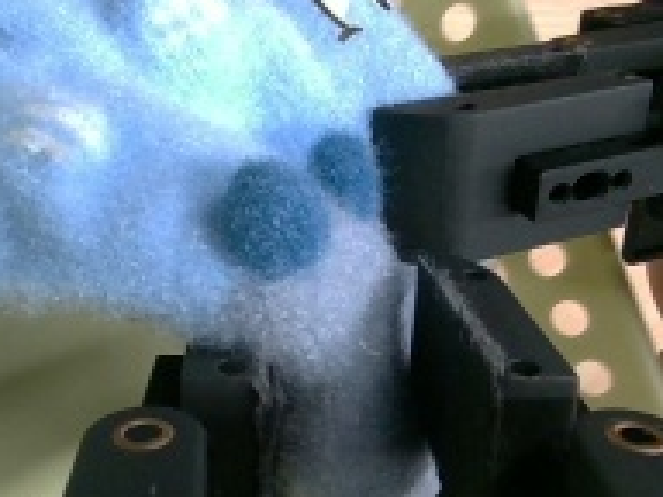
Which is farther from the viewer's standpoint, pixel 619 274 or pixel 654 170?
pixel 619 274

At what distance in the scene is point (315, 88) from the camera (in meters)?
0.105

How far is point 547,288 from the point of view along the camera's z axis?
0.182 meters

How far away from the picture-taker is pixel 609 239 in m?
0.172

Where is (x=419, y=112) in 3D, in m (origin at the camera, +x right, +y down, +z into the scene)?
(0.012, -0.019, 0.105)

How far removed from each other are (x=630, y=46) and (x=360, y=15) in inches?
2.06

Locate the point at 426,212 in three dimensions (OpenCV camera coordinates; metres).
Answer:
(0.013, -0.005, 0.108)

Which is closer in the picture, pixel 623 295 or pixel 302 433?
pixel 302 433

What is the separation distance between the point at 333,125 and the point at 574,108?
3.4 centimetres

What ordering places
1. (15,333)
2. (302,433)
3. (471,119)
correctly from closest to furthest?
1. (302,433)
2. (471,119)
3. (15,333)

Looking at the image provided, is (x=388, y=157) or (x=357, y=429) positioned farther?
(x=388, y=157)

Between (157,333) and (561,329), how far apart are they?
0.320 feet

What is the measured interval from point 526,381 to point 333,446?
0.080 feet

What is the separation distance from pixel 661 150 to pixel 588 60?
0.95 inches

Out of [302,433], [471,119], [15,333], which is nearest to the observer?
[302,433]

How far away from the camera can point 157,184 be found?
0.092 m

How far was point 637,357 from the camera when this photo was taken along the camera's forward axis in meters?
0.173

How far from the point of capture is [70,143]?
3.41 inches

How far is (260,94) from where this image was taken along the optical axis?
102 mm

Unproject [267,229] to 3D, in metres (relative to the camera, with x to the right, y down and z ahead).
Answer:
(-0.008, -0.002, 0.095)

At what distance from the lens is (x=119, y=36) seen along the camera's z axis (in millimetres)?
94

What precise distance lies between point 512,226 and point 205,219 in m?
0.047

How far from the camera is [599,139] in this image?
11.3 cm
